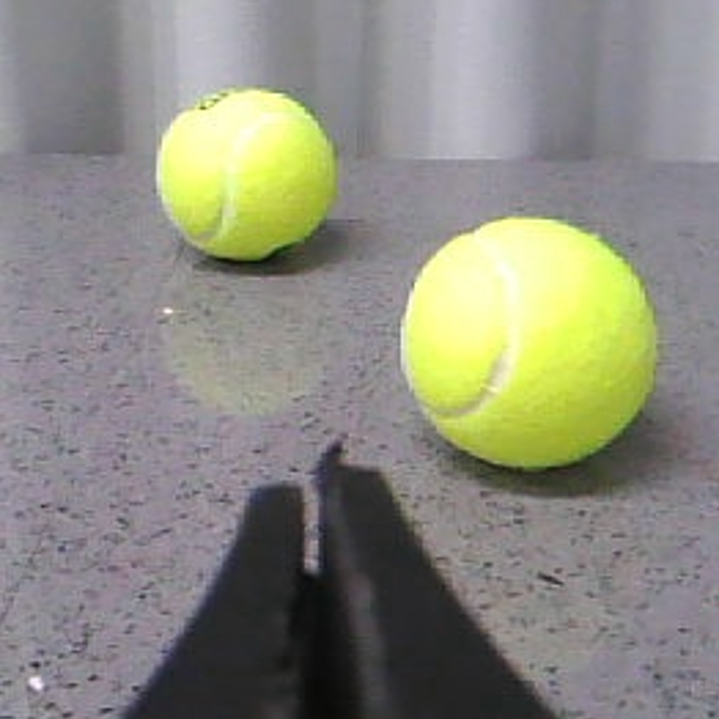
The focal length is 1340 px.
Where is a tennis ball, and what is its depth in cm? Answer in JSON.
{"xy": [528, 322], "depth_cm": 33.1}
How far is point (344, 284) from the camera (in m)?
0.493
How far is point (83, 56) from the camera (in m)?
0.679
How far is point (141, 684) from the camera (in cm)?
27.2
